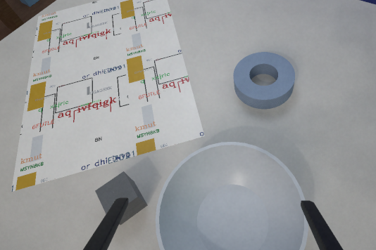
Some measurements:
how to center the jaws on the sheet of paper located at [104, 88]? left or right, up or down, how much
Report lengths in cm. The offset is 14.1 centimeters to the left and 0.5 centimeters up.
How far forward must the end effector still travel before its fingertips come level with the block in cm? 10.1 centimeters ahead.
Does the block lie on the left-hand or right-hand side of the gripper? It's left for the block.
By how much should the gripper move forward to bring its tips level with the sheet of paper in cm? The sheet of paper is 23.1 centimeters ahead.
